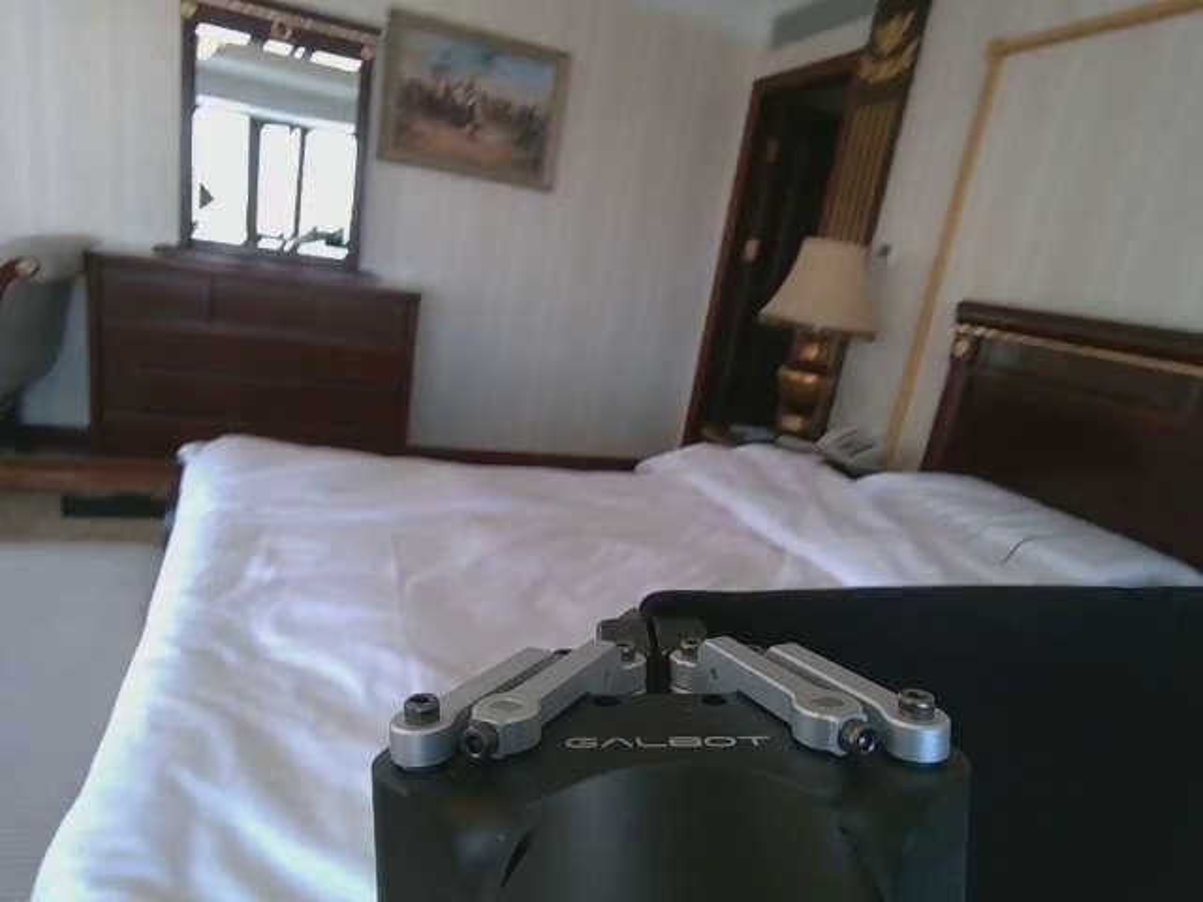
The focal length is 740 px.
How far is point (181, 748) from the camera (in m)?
0.706
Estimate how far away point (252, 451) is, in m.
1.522
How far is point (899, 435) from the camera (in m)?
2.599
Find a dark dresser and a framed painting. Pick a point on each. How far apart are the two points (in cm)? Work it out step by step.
Dark dresser: at (211, 346), depth ≈ 275.4 cm
Framed painting: at (474, 98), depth ≈ 323.9 cm
Gap in the image plane ≈ 147.0 cm
Depth gap = 323.9 - 275.4 = 48.5 cm
Straight-line distance = √(gap in the image plane² + depth gap²) = √(147.0² + 48.5²) = 154.8 cm
